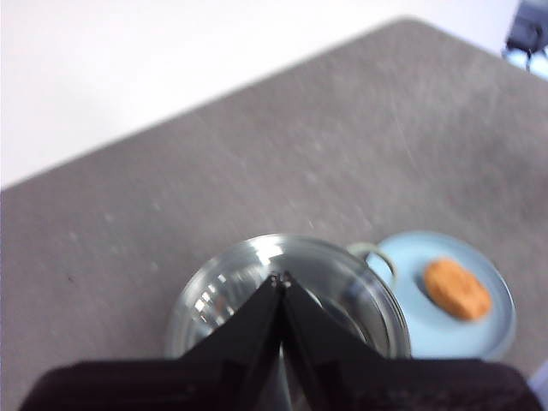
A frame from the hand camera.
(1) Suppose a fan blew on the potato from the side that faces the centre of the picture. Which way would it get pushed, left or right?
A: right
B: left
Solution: A
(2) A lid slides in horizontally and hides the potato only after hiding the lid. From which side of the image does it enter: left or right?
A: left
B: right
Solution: A
